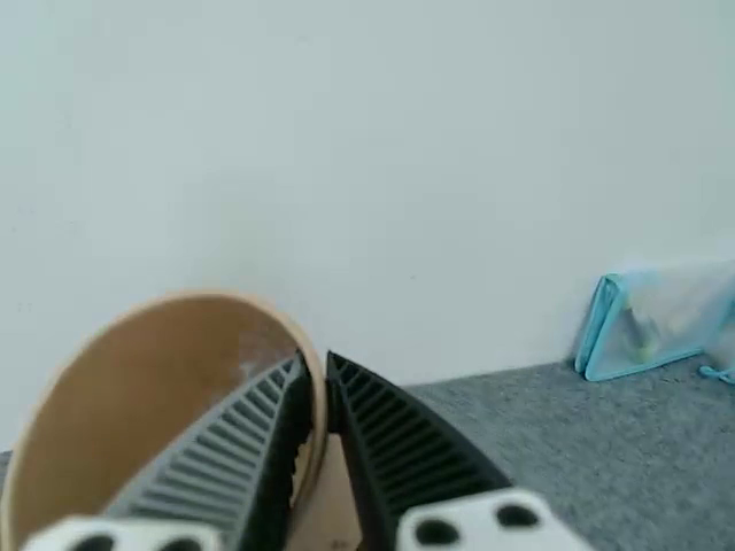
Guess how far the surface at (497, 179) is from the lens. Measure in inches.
14.0 inches.
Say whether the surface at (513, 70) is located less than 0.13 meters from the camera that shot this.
No.
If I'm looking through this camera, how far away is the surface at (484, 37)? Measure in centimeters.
28.8 centimeters.
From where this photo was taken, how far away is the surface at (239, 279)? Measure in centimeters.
34.4 centimeters.
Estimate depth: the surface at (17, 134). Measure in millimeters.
251 millimeters.
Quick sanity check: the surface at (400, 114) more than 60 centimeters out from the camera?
No.
